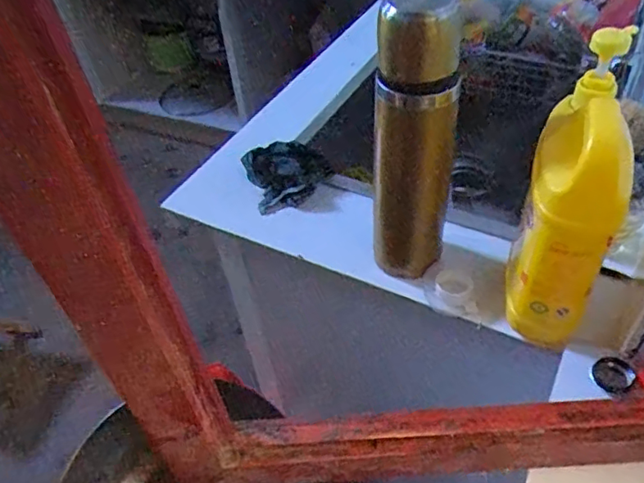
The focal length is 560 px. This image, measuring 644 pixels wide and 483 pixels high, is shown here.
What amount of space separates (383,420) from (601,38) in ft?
1.17

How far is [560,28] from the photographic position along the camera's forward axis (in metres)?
0.94

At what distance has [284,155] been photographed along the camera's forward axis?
77.1 cm

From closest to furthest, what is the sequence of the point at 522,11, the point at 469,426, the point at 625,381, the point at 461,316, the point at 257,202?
the point at 469,426 < the point at 625,381 < the point at 461,316 < the point at 257,202 < the point at 522,11

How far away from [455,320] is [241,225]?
31.6 cm

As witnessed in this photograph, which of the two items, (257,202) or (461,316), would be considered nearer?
(461,316)

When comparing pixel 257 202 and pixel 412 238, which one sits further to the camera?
pixel 257 202

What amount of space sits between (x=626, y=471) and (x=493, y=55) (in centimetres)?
76.6

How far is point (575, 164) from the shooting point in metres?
0.43

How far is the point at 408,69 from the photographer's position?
493 mm

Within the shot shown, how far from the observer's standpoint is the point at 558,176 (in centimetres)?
44.6

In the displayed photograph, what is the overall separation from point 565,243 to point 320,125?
1.628ft

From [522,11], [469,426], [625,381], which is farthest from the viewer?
[522,11]

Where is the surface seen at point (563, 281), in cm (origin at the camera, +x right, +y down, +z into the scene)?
(21.4, 3.5, 49.6)

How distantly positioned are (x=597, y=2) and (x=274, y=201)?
637 millimetres

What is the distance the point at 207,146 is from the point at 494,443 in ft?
2.19

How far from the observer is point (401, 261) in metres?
0.66

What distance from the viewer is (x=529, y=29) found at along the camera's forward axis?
103.9 cm

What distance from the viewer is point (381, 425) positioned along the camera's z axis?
426 millimetres

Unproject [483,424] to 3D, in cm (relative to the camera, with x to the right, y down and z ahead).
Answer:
(12.2, 13.8, 42.2)

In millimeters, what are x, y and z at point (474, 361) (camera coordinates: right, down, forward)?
(169, 133, 619)

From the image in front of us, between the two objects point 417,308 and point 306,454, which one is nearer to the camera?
point 306,454

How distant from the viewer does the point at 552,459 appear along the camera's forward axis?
0.43 meters
